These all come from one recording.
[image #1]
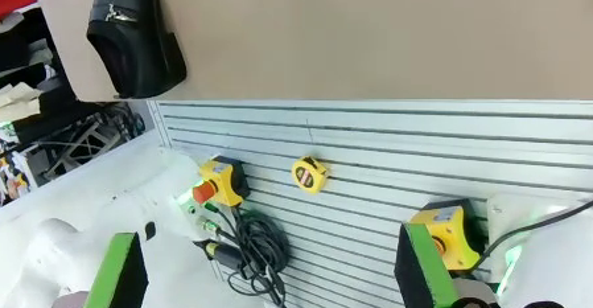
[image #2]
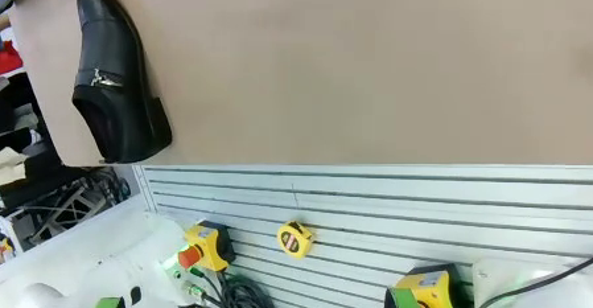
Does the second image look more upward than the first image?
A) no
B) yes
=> B
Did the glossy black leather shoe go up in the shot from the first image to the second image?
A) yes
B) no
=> B
